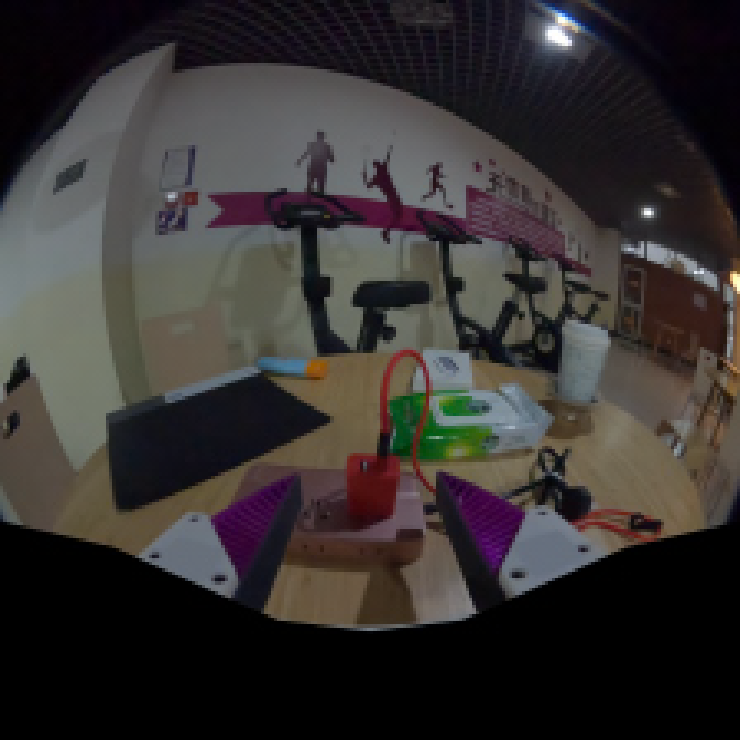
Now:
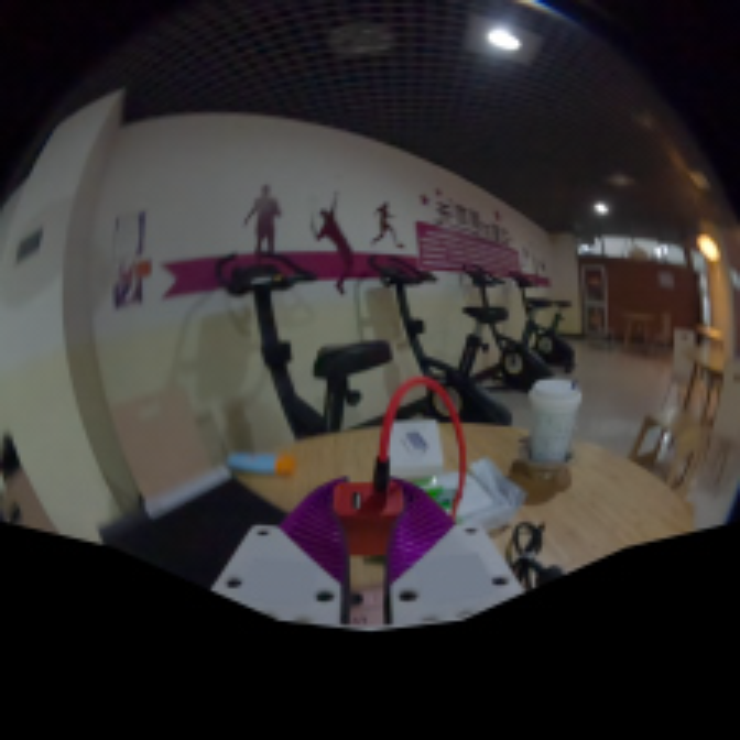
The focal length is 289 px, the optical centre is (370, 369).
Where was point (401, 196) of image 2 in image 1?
[455, 159]
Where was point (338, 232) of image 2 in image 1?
[389, 184]
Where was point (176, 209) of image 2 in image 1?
[229, 146]
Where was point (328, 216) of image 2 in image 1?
[381, 167]
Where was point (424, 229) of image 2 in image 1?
[474, 195]
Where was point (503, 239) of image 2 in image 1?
[551, 220]
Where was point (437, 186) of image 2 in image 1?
[491, 156]
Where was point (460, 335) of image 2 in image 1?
[498, 300]
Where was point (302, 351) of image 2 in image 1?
[341, 289]
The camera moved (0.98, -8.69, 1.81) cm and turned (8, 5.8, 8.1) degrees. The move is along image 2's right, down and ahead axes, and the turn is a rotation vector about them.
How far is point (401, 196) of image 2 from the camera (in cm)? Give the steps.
Same point in image 1: (455, 159)
Lens distortion: too large to triangulate
Depth ≈ 240.1 cm
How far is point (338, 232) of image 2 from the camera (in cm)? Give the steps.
Same point in image 1: (389, 184)
Lens distortion: too large to triangulate
Depth ≈ 204.4 cm
